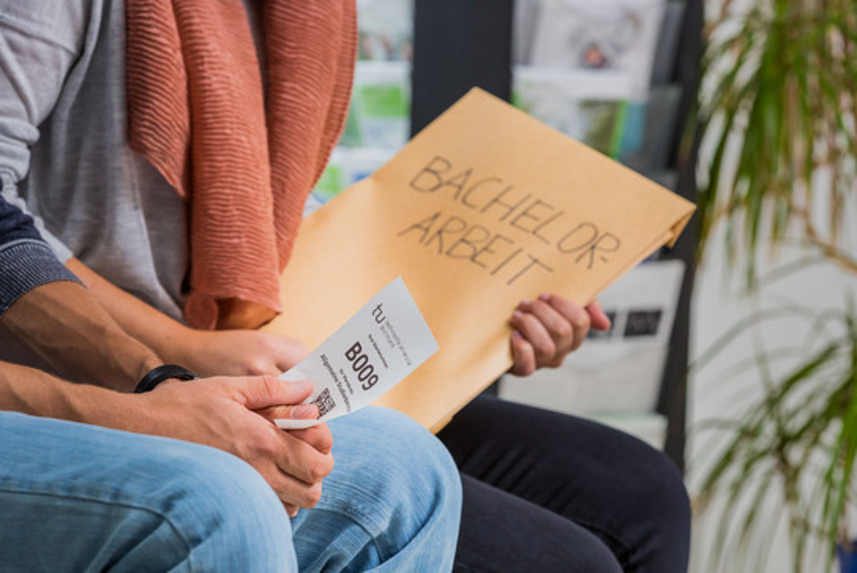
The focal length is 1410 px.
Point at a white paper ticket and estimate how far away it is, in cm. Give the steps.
Position in the image: (365, 355)
Edge pixels: (280, 426), (419, 310)
Apparent span = sqrt((419 - 280)^2 + (426 - 310)^2) = 181 px
True span ≈ 12.1 cm
Distance = focal length * true span / apparent span = 1410 * 12.1 / 181 = 94.3 cm
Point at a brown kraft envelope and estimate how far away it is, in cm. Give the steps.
Position in the image: (474, 243)
Edge pixels: (265, 329), (647, 180)
Apparent span = sqrt((647 - 265)^2 + (329 - 180)^2) = 410 px
True span ≈ 36.1 cm
Distance = focal length * true span / apparent span = 1410 * 36.1 / 410 = 124.1 cm
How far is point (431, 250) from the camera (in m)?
1.241
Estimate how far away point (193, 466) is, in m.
0.852
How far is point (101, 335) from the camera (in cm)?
103.2
